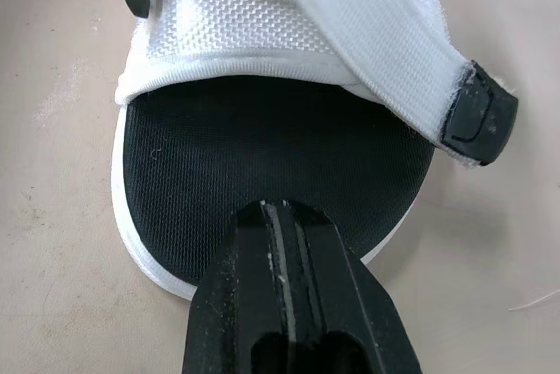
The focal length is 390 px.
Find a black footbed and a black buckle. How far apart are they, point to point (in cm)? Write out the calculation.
Black footbed: pixel (217, 145), depth ≈ 10.3 cm
Black buckle: pixel (481, 117), depth ≈ 9.6 cm
Difference across the image ≈ 6.6 cm
Depth difference = 10.3 - 9.6 = 0.7 cm
Straight-line distance = √(difference across the image² + depth difference²) = √(6.6² + 0.7²) = 6.6 cm
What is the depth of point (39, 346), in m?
0.092
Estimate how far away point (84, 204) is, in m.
0.108
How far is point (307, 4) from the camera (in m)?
0.074
